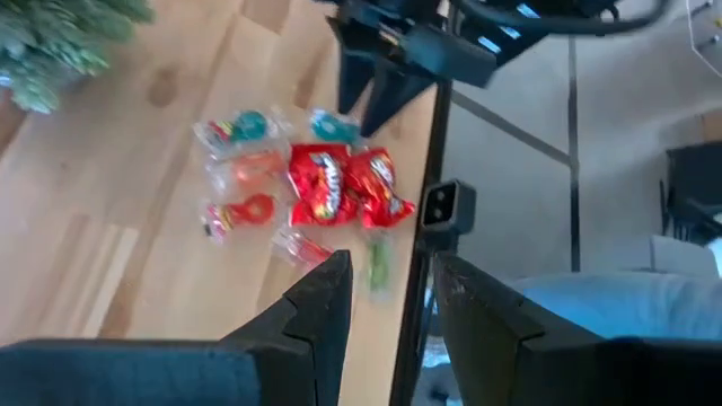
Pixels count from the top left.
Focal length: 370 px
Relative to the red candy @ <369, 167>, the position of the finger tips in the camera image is lower.
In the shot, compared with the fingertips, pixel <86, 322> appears lower.
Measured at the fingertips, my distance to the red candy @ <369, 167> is 23 centimeters.
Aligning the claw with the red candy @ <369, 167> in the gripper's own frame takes 1 centimeter left and 3 centimeters down.
